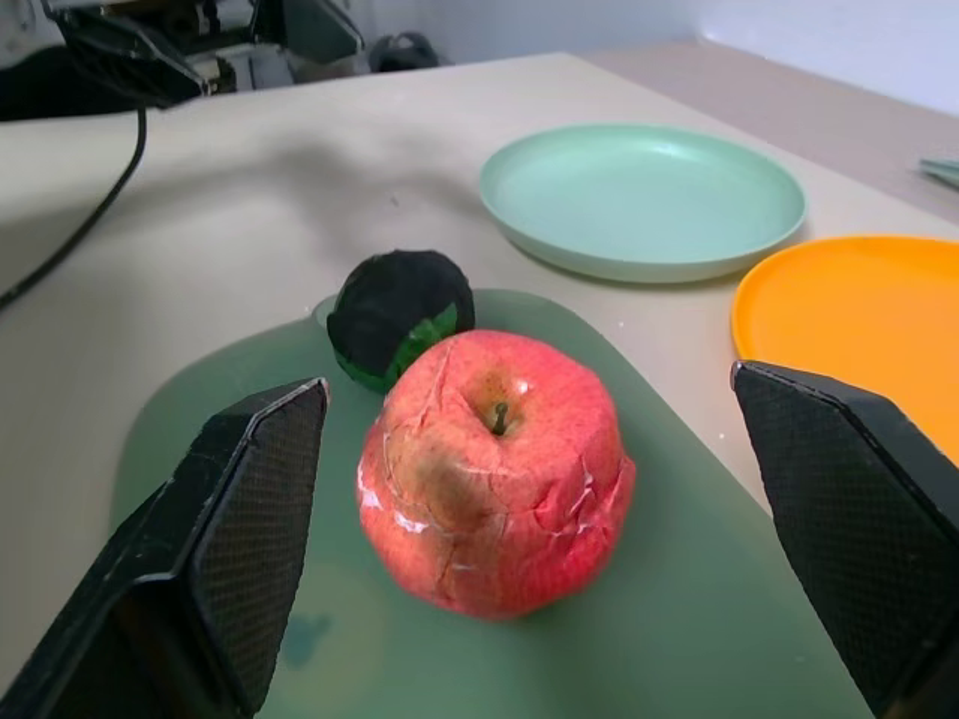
[request] I need the width of the apple located at (495, 474).
Options: 16 mm | 75 mm | 35 mm
[reply] 75 mm
[request] distance from camera to the apple located at (495, 474)?
Options: 142 mm | 242 mm | 84 mm
[reply] 142 mm
